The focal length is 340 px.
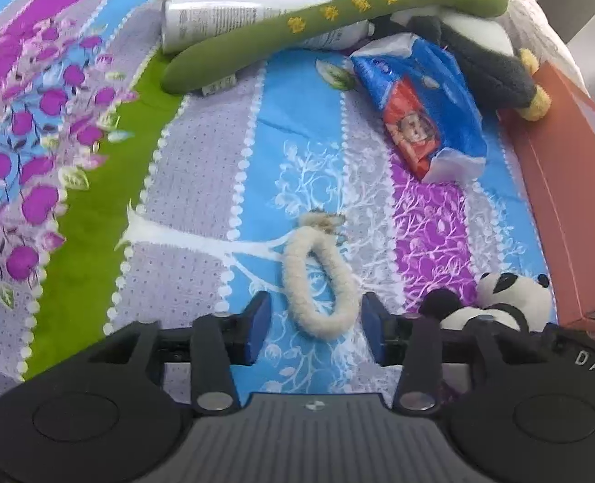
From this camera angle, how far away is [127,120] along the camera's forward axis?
208mm

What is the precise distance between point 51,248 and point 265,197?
0.141 metres

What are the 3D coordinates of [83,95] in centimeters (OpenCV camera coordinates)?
(-16.8, -10.9, 20.9)

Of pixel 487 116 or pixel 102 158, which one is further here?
pixel 487 116

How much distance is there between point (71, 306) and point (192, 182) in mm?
108

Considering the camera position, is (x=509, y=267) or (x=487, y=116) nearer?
(x=509, y=267)

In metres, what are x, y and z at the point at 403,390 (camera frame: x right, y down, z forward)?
(0.022, 0.032, 0.064)

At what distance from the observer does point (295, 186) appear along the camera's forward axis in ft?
0.789

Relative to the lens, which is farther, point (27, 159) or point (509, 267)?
point (509, 267)

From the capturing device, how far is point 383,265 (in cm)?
23.8

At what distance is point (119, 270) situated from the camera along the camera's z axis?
0.562ft

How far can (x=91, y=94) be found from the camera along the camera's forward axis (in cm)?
21.2

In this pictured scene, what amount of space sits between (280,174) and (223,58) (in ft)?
0.365

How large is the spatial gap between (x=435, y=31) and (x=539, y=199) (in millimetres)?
234

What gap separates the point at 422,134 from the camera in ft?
0.918

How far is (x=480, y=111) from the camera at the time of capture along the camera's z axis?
0.384 metres

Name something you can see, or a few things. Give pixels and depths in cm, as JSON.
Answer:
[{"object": "white tube", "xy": [208, 20], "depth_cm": 24.0}, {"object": "long green plush stick", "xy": [332, 20], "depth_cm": 26.3}]

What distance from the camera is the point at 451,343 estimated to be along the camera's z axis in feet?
0.293
